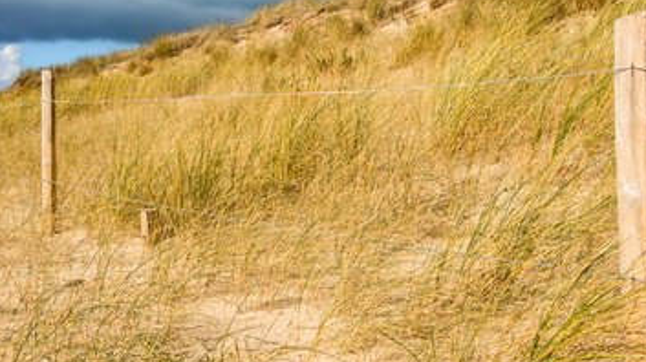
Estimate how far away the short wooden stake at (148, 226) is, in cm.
420.3
